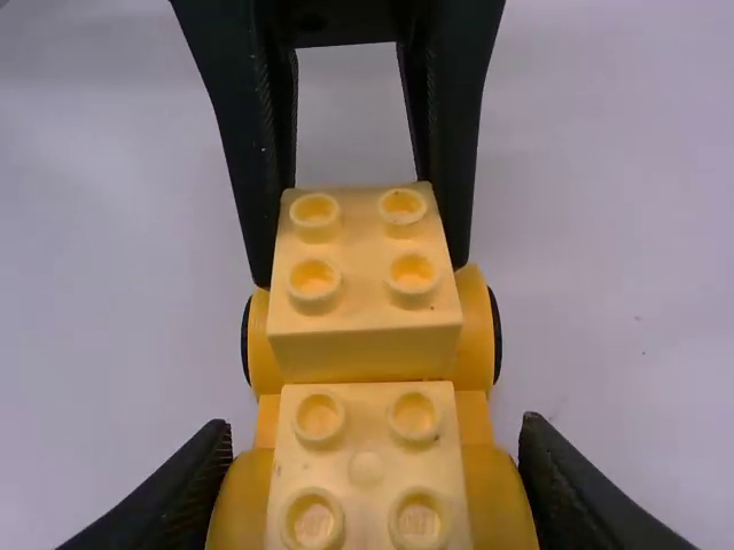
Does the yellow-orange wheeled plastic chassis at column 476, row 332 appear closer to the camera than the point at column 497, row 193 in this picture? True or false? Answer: true
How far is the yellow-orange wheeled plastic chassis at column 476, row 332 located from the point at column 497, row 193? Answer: 9.1 cm
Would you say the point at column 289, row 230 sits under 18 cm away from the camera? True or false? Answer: true
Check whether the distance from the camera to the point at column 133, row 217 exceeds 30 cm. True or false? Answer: false
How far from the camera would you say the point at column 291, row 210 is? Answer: 8.5 cm
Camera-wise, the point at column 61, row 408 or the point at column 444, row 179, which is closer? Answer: the point at column 444, row 179
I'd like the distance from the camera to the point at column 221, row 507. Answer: 6.5 cm
